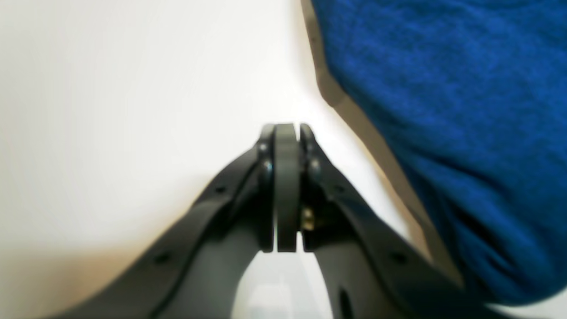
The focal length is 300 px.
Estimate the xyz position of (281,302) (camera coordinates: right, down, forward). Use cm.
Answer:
(-0.1, 7.5, 15.8)

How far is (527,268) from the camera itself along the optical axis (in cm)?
12.4

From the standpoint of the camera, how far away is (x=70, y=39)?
190 mm

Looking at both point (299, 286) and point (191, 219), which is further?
point (299, 286)

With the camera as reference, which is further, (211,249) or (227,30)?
(227,30)

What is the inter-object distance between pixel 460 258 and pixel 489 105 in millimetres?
72

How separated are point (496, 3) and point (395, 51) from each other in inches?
2.40

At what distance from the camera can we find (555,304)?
147mm

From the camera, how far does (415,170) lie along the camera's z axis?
0.464 feet

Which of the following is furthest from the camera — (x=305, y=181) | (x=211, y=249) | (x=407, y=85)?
(x=407, y=85)

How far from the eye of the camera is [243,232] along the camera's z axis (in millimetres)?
90

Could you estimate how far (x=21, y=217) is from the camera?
0.18m

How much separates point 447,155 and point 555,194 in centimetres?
4.6

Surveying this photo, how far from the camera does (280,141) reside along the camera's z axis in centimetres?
10.9

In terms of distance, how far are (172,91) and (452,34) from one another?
0.499 ft

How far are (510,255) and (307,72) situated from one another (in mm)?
129

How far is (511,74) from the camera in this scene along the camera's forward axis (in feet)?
0.45

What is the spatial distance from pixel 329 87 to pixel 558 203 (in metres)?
0.12

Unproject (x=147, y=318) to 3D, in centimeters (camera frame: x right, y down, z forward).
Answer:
(-2.2, 2.6, 4.9)

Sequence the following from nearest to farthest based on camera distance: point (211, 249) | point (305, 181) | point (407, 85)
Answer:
point (211, 249) < point (305, 181) < point (407, 85)

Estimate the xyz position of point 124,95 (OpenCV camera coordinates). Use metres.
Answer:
(-0.096, -0.039, 0.182)

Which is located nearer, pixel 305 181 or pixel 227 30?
pixel 305 181

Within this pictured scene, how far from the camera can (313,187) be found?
9.4cm
